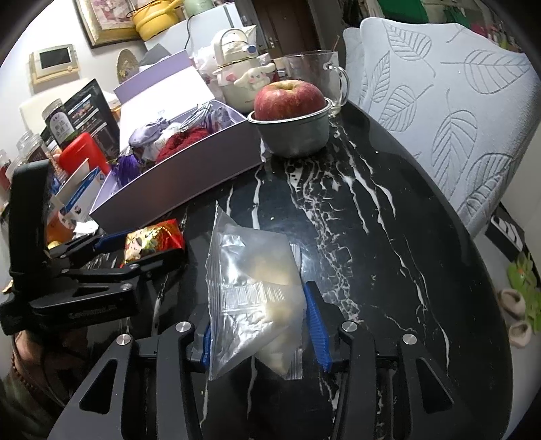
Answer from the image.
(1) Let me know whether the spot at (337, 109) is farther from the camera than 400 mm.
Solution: no
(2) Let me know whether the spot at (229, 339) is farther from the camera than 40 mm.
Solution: yes
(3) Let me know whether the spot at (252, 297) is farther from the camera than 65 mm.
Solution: yes
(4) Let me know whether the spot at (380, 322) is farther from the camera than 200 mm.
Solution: no
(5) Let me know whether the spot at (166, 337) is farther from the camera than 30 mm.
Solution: yes
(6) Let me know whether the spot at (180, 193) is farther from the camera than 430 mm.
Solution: no
